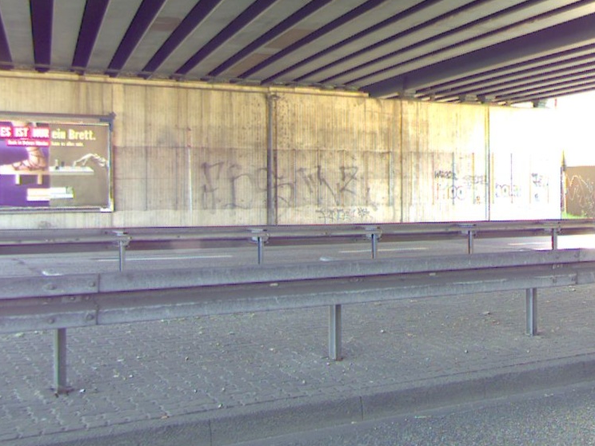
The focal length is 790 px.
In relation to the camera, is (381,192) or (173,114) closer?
(173,114)

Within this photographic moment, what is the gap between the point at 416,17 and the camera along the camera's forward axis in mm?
17890

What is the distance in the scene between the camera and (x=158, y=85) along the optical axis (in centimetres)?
2590

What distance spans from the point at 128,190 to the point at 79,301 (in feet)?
70.0

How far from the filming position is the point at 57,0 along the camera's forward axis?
16731 mm

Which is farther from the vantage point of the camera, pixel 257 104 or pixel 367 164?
pixel 367 164

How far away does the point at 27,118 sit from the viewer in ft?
79.3

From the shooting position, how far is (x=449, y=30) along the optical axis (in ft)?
63.9

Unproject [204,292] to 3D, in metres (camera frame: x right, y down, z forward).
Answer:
(-0.59, 0.43, 5.12)

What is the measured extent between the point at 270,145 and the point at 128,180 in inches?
201

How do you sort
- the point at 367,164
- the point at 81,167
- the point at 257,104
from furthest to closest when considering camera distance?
the point at 367,164 → the point at 257,104 → the point at 81,167

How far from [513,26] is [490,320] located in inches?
522

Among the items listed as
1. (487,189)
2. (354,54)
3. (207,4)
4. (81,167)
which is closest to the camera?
(207,4)

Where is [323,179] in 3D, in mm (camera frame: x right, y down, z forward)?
(989, -1525, 28656)

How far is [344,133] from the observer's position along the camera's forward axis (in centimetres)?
2899

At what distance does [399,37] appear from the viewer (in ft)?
67.3

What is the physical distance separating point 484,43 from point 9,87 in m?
14.7

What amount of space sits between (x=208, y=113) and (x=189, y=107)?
0.70 m

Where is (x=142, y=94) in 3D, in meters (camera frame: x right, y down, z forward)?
(-4.93, -3.99, 25.69)

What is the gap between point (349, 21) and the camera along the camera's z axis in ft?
60.0

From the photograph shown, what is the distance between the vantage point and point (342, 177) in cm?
2905

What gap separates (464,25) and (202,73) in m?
13.7
